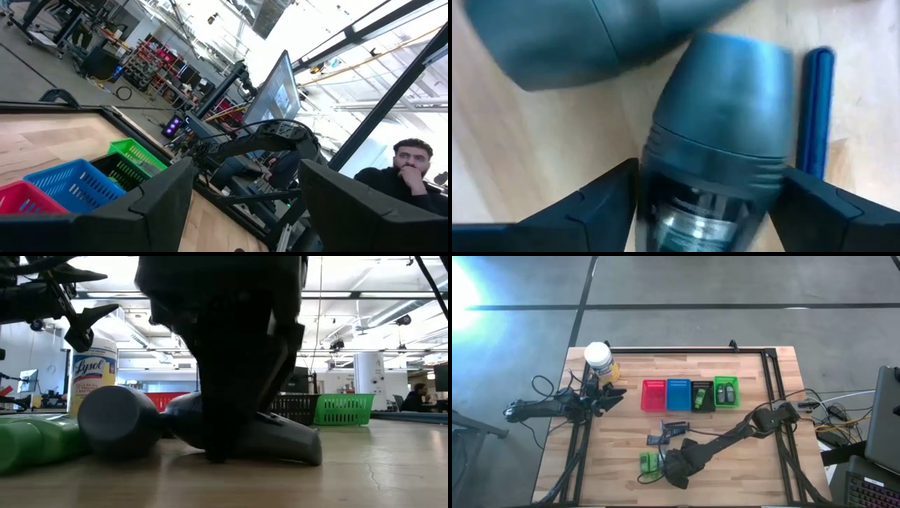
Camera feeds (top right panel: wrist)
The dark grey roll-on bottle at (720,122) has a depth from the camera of 2.9 inches.
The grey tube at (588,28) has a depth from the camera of 2.9 inches.
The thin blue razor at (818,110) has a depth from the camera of 4.0 inches.
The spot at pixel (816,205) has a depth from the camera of 2.8 inches.
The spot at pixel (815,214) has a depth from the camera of 2.8 inches.
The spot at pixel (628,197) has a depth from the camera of 2.9 inches.
